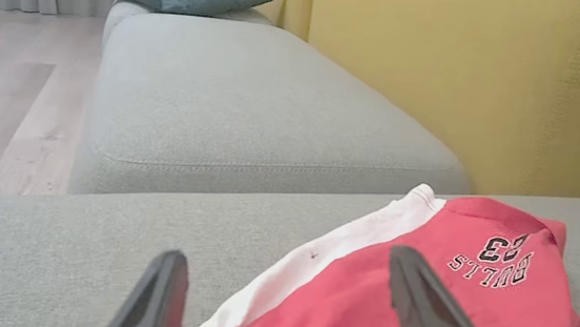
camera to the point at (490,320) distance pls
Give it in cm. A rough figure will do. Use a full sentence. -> The estimated depth of the point at (490,320) from the camera is 30 cm.
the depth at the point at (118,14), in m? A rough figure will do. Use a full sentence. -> The z-distance from the camera to the point at (118,14) is 1.72 m.
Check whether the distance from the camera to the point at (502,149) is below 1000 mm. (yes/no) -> Yes
